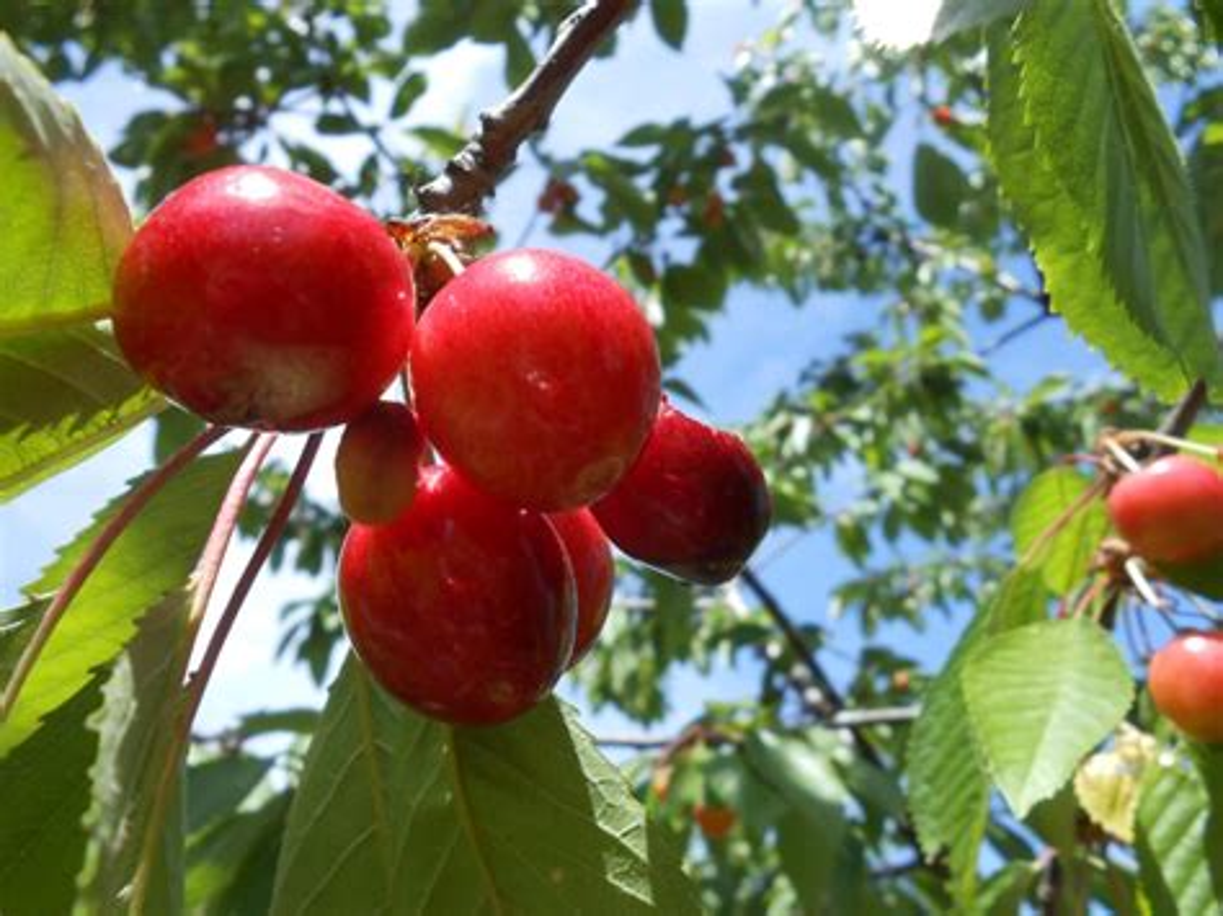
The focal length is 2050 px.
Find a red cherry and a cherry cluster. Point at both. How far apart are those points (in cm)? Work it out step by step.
Red cherry: at (264, 300), depth ≈ 14.5 cm
Cherry cluster: at (470, 445), depth ≈ 14.8 cm
Difference in the image plane ≈ 1.8 cm
Depth difference = 14.8 − 14.5 = 0.3 cm
Distance = √(difference in the image plane² + depth difference²) = √(1.8² + 0.3²) = 1.8 cm
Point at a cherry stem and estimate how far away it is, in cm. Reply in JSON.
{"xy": [225, 530], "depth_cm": 17.2}
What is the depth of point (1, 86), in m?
0.146
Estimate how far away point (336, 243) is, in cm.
14.6
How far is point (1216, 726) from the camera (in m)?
0.251
